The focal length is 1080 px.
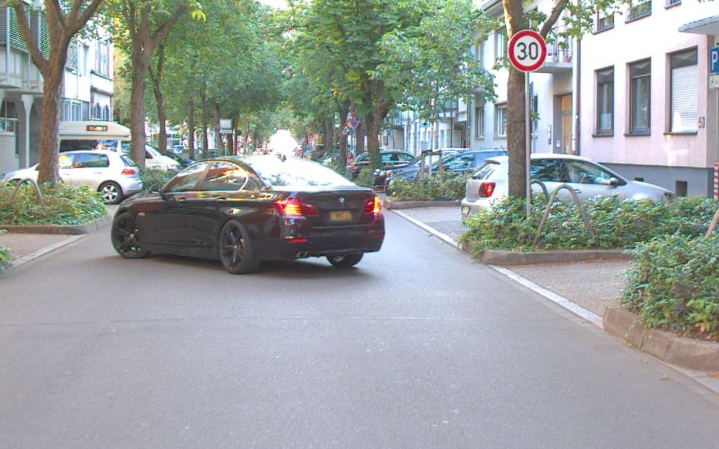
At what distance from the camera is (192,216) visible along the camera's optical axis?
14497mm

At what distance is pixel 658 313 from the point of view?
8615 mm

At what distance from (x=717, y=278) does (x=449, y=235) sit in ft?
38.0

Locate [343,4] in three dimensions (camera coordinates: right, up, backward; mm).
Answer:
(-622, 8202, -41959)

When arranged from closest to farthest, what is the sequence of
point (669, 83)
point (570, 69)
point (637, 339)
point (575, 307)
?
1. point (637, 339)
2. point (575, 307)
3. point (669, 83)
4. point (570, 69)

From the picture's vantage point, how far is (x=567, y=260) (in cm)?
1496

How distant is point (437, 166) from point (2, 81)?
15.3 meters

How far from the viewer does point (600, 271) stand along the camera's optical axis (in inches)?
542

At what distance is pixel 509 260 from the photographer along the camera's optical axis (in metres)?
15.0

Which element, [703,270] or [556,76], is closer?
[703,270]

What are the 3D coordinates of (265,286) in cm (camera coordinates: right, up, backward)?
(-105, -66, -1225)

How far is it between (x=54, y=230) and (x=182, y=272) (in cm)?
721

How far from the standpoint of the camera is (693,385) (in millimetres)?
7229

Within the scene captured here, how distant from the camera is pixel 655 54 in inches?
1076

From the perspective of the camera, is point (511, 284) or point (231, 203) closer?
point (511, 284)

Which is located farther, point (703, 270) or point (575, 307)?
point (575, 307)

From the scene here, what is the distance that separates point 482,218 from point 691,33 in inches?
445

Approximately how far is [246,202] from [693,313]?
21.4 feet

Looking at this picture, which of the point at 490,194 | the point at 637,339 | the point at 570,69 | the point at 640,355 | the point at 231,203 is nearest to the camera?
the point at 640,355

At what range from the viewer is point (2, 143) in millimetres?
40435

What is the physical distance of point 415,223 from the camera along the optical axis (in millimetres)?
23641

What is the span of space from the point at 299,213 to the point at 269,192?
0.54 m

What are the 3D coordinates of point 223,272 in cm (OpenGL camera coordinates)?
(-169, -57, -1375)
